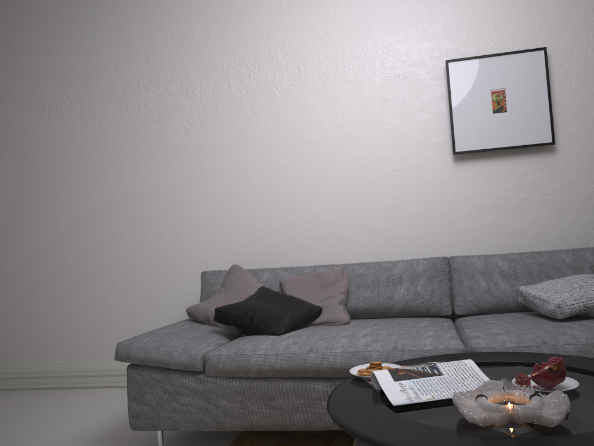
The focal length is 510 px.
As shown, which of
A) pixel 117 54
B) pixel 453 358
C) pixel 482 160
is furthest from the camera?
pixel 117 54

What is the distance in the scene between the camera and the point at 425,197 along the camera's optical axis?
10.4ft

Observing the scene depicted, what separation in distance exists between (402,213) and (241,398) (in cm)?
156

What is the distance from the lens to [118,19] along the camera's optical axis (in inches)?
142

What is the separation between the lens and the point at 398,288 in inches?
111

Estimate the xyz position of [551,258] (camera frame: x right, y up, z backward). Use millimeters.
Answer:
(1250, -187, -2741)

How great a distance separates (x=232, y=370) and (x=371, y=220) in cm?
143

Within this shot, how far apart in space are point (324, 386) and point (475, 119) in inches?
72.9

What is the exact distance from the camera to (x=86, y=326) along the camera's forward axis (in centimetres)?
359

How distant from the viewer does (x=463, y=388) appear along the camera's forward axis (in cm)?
138

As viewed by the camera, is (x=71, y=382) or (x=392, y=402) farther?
(x=71, y=382)

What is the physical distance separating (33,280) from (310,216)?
2.06 m

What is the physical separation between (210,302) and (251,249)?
2.08ft

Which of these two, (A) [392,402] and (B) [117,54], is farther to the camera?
(B) [117,54]

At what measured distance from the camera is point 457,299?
9.14ft

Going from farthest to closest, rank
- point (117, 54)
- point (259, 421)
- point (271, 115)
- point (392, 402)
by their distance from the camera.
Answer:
point (117, 54)
point (271, 115)
point (259, 421)
point (392, 402)

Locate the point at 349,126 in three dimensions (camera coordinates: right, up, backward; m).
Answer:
(0.20, 0.62, -3.28)

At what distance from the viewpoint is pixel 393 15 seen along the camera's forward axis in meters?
3.24

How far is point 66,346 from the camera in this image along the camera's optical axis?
3613 mm

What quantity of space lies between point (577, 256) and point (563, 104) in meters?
0.94

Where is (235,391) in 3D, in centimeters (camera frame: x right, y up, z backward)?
(-34, -71, -217)

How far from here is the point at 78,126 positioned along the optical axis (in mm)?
3643
